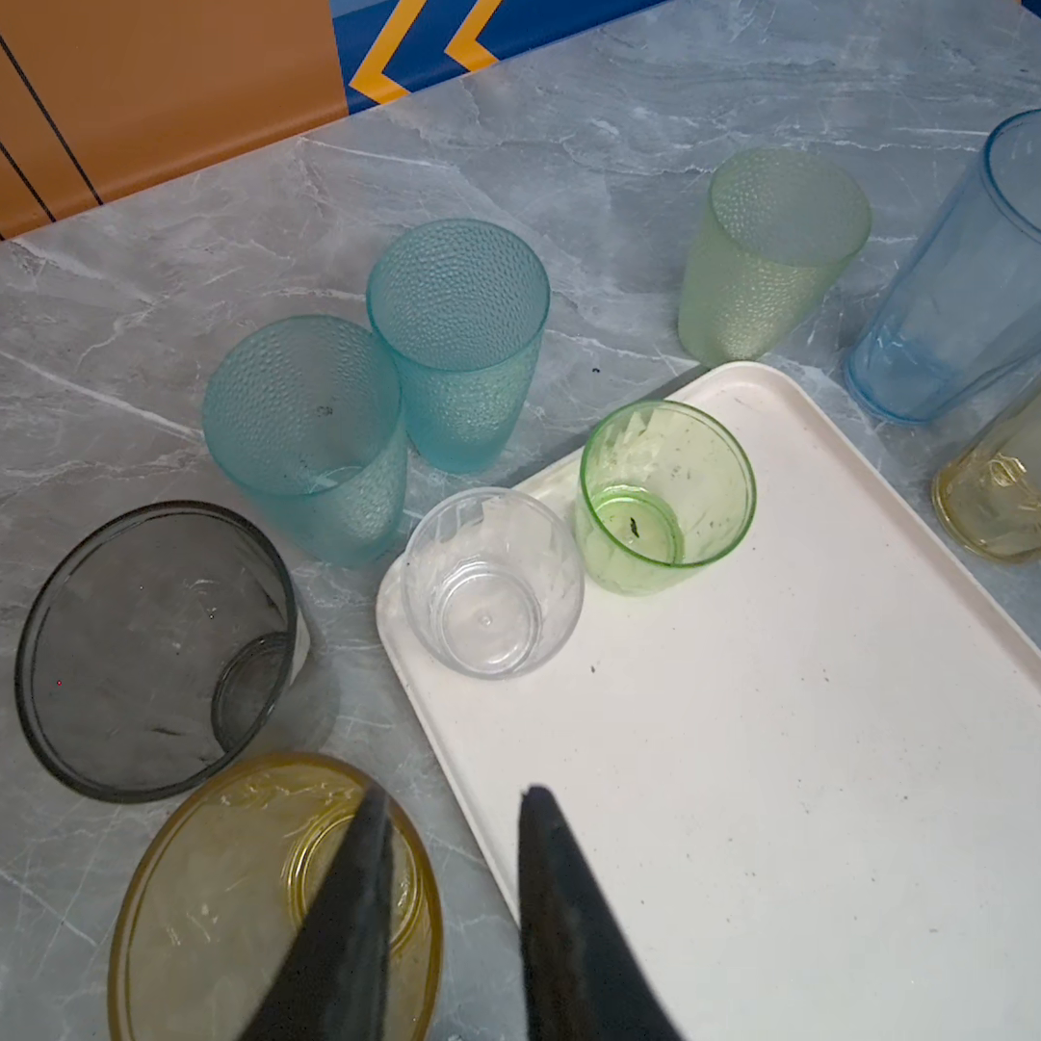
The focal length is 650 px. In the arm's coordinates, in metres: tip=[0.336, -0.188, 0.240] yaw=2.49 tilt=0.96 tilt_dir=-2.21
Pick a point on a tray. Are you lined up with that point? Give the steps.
Tray: at (887, 850)
Spot straight below the gripper: (458, 833)
Error right in the image ≈ 0.190 m
Error up in the image ≈ -0.007 m
Image right, in the arm's axes = (cos(yaw), sin(yaw)) = (cos(2.49), sin(2.49)) = (-0.795, 0.606)
Image up, in the arm's axes = (-sin(yaw), cos(yaw)) = (-0.606, -0.795)
Move = error right × image right + error up × image up = 0.190 × (-0.795, 0.606) + (-0.007) × (-0.606, -0.795) = (-0.147, 0.121) m
New position = tip + move = (0.336, -0.188) + (-0.147, 0.121) = (0.189, -0.067) m
Length of the move = √((-0.147)² + 0.121²) = 0.190 m
Lined up (within 0.02 m)? 0.190 ≥ 0.02, so no
